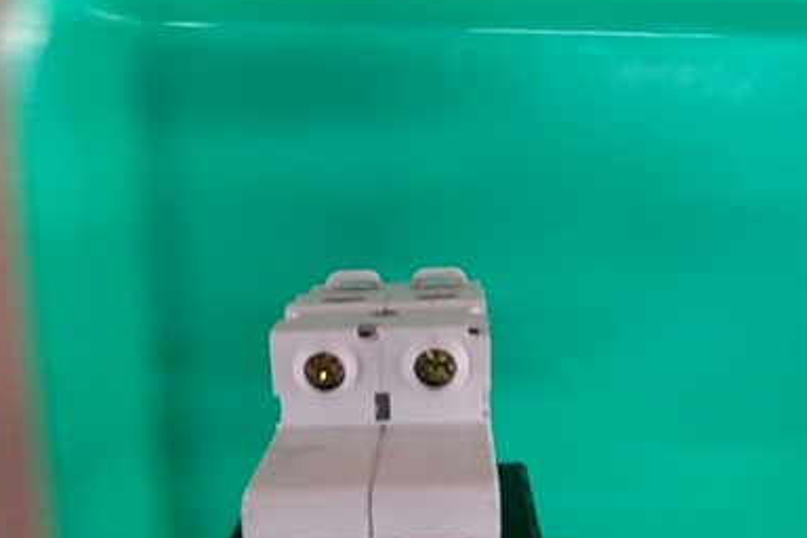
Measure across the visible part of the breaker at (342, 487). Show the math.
Actual span ≈ 3.7 cm
Opposite edges: (249, 487), (497, 487)
Span in the image = 497 − 249 = 248 px
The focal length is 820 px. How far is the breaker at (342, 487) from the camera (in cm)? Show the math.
Distance from the camera = focal length × actual span / span in the image = 820 × 3.7 / 248 = 12.2 cm
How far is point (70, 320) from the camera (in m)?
0.250
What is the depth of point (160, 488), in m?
0.284
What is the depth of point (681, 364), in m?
0.271
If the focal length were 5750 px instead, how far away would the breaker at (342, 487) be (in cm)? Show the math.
Distance from the camera = focal length × actual span / span in the image = 5750 × 3.7 / 248 = 85.8 cm
